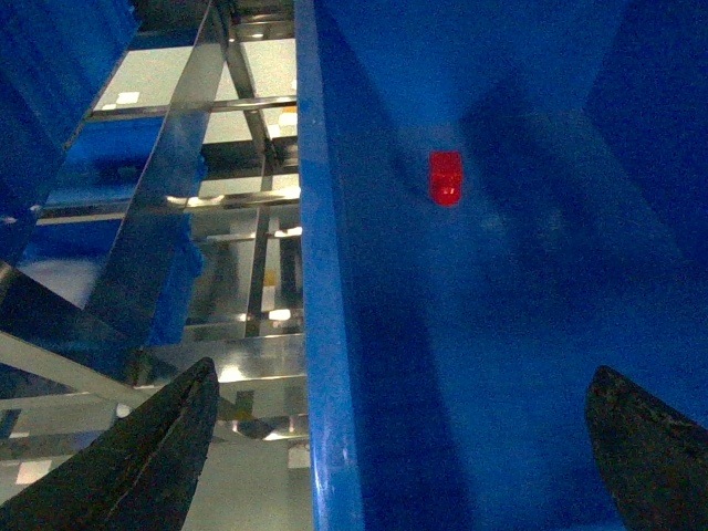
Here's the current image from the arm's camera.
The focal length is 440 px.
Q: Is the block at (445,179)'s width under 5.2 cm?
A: yes
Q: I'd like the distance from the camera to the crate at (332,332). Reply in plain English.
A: From where the picture was taken, the crate at (332,332) is about 19.3 cm away.
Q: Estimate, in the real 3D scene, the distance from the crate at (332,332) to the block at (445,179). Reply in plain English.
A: The distance separating the crate at (332,332) and the block at (445,179) is roughly 30.4 cm.
